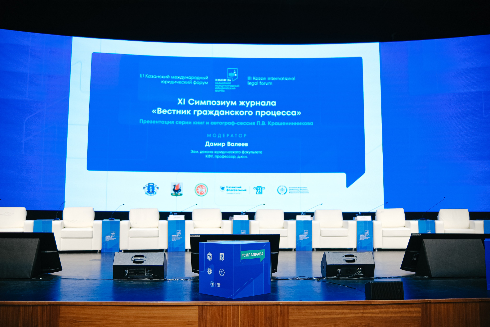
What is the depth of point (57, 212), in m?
9.347
